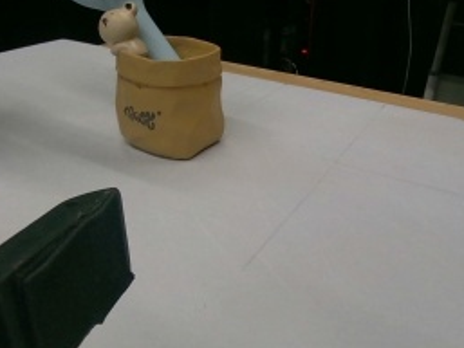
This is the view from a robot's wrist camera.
Operator: Depth to the tan sack-shaped pot, please. Report lengths in inches. Leave out the unit.
Robot: 10.7
Operator: How wide is the tan sack-shaped pot, so I know how far to open the claw? Report lengths in inches. Leave out the unit.
Robot: 3.0
